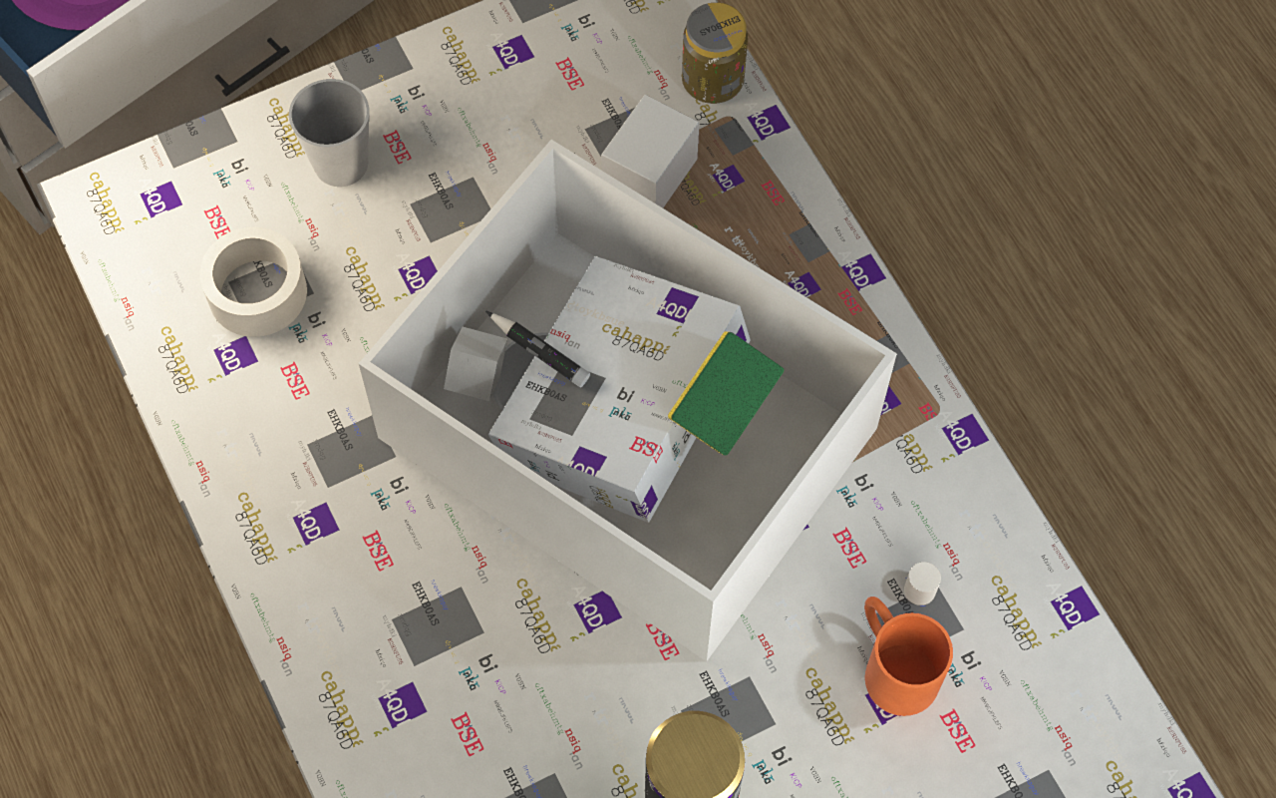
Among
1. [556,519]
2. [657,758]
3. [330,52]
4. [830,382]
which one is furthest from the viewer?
[330,52]

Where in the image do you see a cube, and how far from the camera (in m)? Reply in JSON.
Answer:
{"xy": [475, 363], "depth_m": 2.012}

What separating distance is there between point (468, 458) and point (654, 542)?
0.697ft

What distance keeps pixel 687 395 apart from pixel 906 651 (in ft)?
1.085

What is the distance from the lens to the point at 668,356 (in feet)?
6.477

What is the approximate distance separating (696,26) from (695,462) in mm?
464

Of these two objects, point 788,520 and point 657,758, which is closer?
point 657,758

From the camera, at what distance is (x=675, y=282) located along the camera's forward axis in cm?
209.4

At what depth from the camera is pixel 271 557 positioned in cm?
202.7

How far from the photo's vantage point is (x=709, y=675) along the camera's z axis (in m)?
1.978

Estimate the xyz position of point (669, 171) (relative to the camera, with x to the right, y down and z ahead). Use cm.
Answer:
(3.2, -23.5, 214.3)

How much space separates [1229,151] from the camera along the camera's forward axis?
3022 mm

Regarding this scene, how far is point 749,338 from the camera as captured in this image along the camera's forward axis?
2037mm

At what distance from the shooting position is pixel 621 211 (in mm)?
2042

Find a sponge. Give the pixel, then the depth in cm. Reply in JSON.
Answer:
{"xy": [726, 393], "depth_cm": 191.9}

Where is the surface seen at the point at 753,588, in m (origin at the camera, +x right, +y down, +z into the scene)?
(0.110, 0.180, 1.977)

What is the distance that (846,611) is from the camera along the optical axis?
2.006m

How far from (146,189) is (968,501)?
919mm

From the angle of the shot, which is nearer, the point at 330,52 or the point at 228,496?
the point at 228,496
